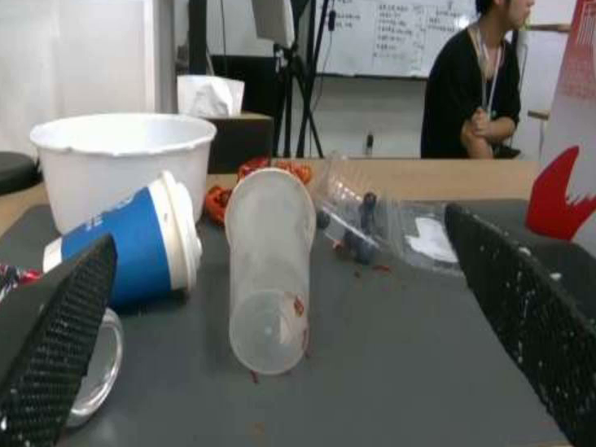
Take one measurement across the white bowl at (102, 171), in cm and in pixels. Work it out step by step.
True span ≈ 18.5 cm
Endpoints: (44, 177), (208, 161)
Span in pixels = sqrt((208 - 44)^2 + (177 - 161)^2) = 165 px
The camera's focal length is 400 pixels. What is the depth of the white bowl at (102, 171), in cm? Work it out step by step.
Depth = focal length * true span / span in pixels = 400 * 18.5 / 165 = 44.8 cm
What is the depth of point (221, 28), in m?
2.64
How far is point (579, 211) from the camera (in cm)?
47.5
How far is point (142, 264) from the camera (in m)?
0.33
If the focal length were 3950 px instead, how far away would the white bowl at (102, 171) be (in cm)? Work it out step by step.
Depth = focal length * true span / span in pixels = 3950 * 18.5 / 165 = 442.9 cm
